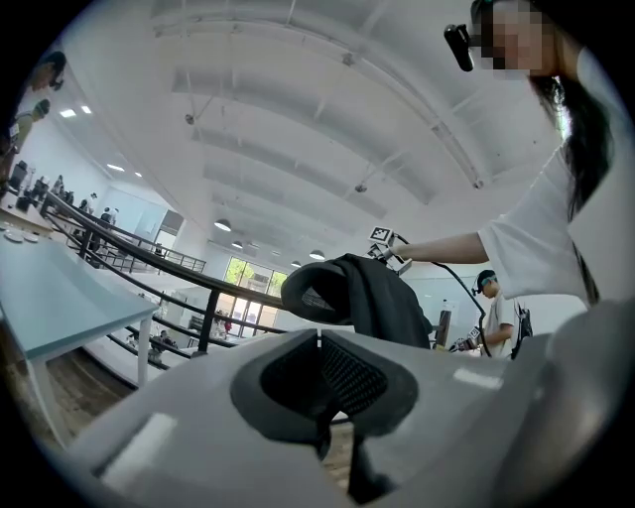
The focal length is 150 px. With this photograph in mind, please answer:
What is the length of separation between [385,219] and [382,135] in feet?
8.000

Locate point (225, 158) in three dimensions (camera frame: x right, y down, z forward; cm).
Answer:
(-238.3, -243.6, 305.1)

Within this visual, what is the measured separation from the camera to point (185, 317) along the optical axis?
4498mm

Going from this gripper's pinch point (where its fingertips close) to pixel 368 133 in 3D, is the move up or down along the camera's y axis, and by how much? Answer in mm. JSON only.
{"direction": "up", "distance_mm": 1999}

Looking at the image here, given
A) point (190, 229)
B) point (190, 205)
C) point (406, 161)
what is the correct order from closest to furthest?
point (406, 161), point (190, 205), point (190, 229)

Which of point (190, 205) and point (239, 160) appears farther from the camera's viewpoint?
point (190, 205)

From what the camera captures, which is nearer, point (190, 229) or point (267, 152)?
point (267, 152)

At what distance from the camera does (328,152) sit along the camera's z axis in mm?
2583

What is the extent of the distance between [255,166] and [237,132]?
93.3cm

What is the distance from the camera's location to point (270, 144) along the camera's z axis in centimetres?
265.0

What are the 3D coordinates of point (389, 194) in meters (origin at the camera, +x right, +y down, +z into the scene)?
(1.623, -1.382, 3.179)

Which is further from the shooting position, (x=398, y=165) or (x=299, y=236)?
(x=299, y=236)

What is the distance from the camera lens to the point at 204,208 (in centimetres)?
468.3

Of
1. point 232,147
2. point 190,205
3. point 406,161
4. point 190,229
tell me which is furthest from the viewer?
point 190,229

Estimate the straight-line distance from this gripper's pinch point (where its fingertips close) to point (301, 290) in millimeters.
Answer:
214

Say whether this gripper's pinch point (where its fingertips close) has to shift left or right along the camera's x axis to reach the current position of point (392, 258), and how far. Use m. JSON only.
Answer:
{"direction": "right", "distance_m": 0.210}

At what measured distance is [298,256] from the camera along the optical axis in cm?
715.4

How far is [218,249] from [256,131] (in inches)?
243.05

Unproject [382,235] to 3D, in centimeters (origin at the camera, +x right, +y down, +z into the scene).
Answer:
(19.8, -5.8, 45.2)

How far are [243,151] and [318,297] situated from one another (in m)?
3.976

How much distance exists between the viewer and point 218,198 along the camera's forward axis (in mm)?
4492

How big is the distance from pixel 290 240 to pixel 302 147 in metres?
4.023

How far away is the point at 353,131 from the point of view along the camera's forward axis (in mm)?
2002

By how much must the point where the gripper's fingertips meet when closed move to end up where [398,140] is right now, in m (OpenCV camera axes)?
(1.248, -1.876, 1.784)

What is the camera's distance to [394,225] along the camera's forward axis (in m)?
3.638

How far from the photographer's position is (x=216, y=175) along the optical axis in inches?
142.14

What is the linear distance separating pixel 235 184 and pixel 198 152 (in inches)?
54.16
